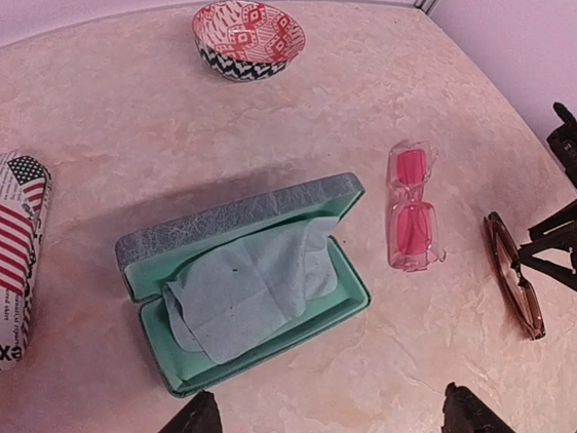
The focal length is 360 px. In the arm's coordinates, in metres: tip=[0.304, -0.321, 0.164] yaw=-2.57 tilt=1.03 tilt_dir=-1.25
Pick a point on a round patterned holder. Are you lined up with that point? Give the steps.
Round patterned holder: at (246, 39)
Spot straight below the gripper: (248, 413)
Error right in the picture ~ -0.044 m
Error up in the picture ~ 0.371 m
Picture right, in the arm's axes = (cos(yaw), sin(yaw)) = (cos(-2.57), sin(-2.57)) = (-0.841, -0.541)
Picture up, in the arm's axes = (-sin(yaw), cos(yaw)) = (0.541, -0.841)
Move = error right * picture right + error up * picture up = -0.044 * (-0.841, -0.541) + 0.371 * (0.541, -0.841) = (0.238, -0.288) m
New position = tip + move = (0.304, -0.321) + (0.238, -0.288) = (0.542, -0.609) m
Length of the move = sqrt(0.238**2 + (-0.288)**2) = 0.374 m
Lined up (within 0.02 m)? 0.374 >= 0.02, so no
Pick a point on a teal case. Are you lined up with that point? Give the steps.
Teal case: at (153, 253)
Spot straight below the gripper: (248, 413)
Error right in the picture ~ -0.066 m
Error up in the picture ~ 0.070 m
Picture right, in the arm's axes = (cos(yaw), sin(yaw)) = (cos(-2.57), sin(-2.57)) = (-0.841, -0.541)
Picture up, in the arm's axes = (-sin(yaw), cos(yaw)) = (0.541, -0.841)
Move = error right * picture right + error up * picture up = -0.066 * (-0.841, -0.541) + 0.070 * (0.541, -0.841) = (0.093, -0.023) m
New position = tip + move = (0.304, -0.321) + (0.093, -0.023) = (0.397, -0.344) m
Length of the move = sqrt(0.093**2 + (-0.023)**2) = 0.096 m
Lined up (within 0.02 m)? 0.096 >= 0.02, so no
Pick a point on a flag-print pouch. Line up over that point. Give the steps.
Flag-print pouch: at (25, 180)
Spot straight below the gripper: (248, 413)
Error right in the picture ~ -0.187 m
Error up in the picture ~ 0.130 m
Picture right, in the arm's axes = (cos(yaw), sin(yaw)) = (cos(-2.57), sin(-2.57)) = (-0.841, -0.541)
Picture up, in the arm's axes = (-sin(yaw), cos(yaw)) = (0.541, -0.841)
Move = error right * picture right + error up * picture up = -0.187 * (-0.841, -0.541) + 0.130 * (0.541, -0.841) = (0.228, -0.008) m
New position = tip + move = (0.304, -0.321) + (0.228, -0.008) = (0.532, -0.329) m
Length of the move = sqrt(0.228**2 + (-0.008)**2) = 0.228 m
Lined up before the move (within 0.02 m)? 0.228 >= 0.02, so no
